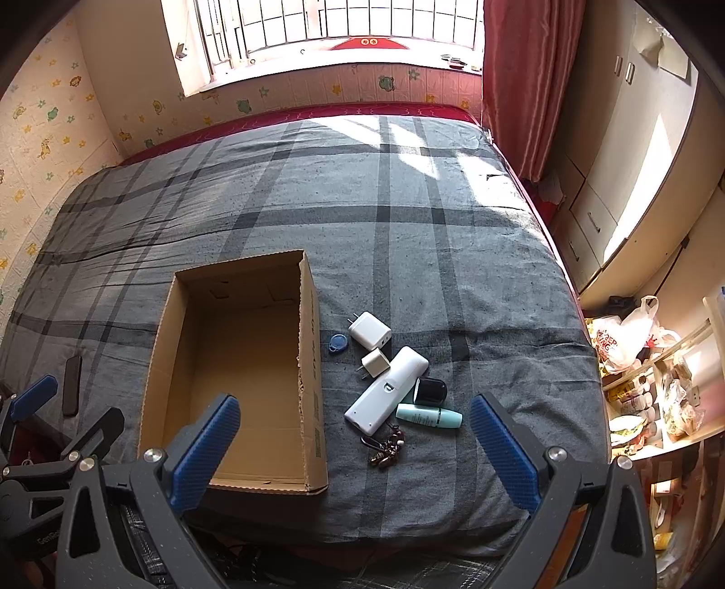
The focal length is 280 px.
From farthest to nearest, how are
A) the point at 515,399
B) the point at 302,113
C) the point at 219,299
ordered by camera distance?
the point at 302,113, the point at 219,299, the point at 515,399

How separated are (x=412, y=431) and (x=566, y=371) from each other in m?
0.260

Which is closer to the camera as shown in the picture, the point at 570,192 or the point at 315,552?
the point at 315,552

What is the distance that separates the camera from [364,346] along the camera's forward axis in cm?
40.2

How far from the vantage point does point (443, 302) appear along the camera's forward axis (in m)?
0.433

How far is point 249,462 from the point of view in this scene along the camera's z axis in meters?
0.325

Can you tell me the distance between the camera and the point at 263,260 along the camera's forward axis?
36.5cm

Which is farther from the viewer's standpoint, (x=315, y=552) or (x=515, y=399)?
(x=515, y=399)

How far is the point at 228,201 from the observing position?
2.052ft

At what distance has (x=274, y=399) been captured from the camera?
37.1 centimetres

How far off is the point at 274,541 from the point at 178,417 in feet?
0.714

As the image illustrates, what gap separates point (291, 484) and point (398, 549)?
0.169 metres

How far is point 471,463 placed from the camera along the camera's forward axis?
30.1 centimetres

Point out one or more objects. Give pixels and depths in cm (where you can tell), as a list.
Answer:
- beaded keyring (385, 448)
- blue key fob (337, 342): 40.8 cm
- grey plaid bedspread (408, 236): 51.7 cm
- open brown cardboard box (313, 362)
- mint-green tube (428, 416): 33.1 cm
- black-capped jar (431, 389): 33.8 cm

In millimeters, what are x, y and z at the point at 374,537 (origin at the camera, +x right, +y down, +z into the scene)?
(21, 278, 266)

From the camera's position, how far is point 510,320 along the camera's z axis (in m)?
0.402

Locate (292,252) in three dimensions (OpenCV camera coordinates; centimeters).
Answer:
(-8.7, -8.3, 36.2)

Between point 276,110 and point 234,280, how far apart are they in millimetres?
1164
